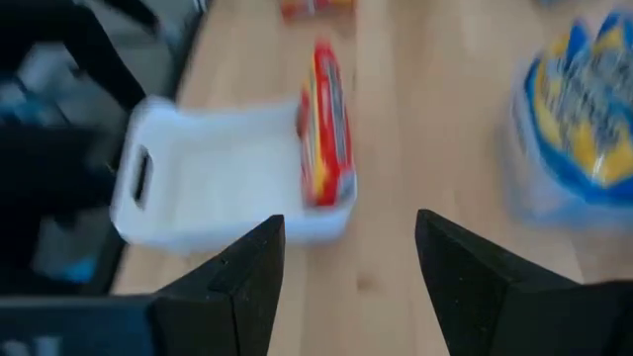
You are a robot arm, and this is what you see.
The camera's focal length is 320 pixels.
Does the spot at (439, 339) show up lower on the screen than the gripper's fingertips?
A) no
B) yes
B) yes
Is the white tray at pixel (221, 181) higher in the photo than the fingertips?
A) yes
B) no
A) yes
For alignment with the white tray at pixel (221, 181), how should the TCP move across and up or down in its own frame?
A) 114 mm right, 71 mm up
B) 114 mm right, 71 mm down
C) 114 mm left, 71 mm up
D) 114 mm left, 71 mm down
D) 114 mm left, 71 mm down
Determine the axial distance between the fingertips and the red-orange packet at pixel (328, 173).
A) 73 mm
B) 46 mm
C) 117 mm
C) 117 mm
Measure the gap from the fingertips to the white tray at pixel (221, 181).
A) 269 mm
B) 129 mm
A) 269 mm
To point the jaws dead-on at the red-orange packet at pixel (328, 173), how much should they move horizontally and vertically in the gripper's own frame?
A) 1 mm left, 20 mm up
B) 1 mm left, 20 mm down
B) 1 mm left, 20 mm down
